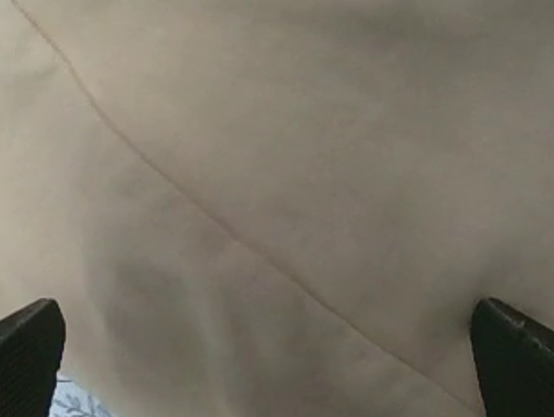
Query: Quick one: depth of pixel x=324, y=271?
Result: 16.0 cm.
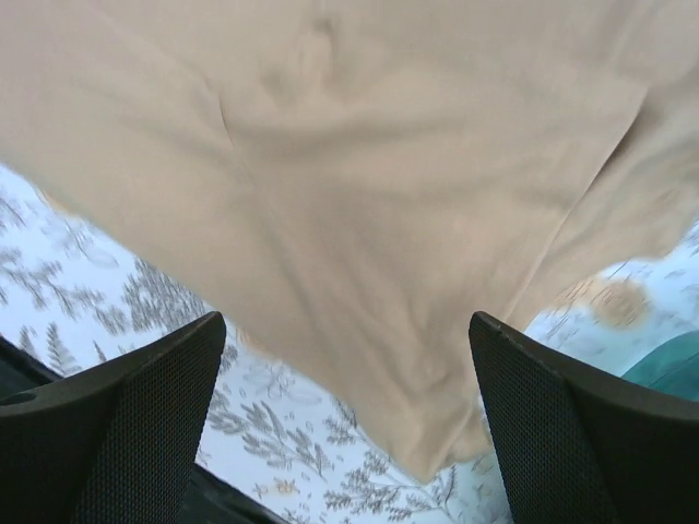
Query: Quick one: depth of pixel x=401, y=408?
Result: 26.6 cm.
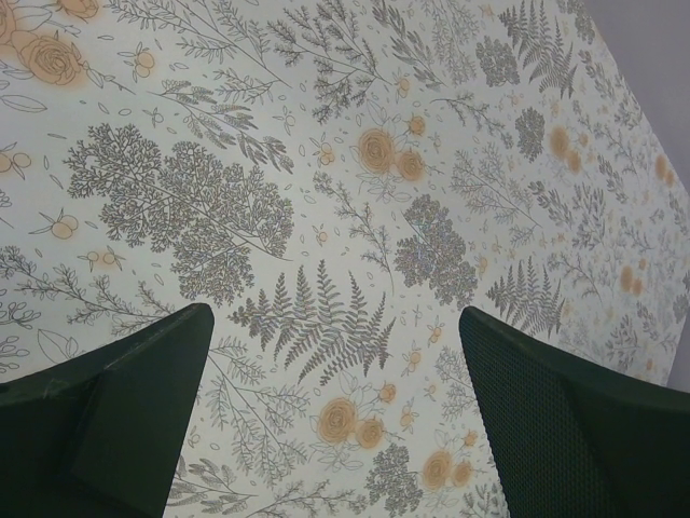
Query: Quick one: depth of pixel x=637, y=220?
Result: 64.2 cm.
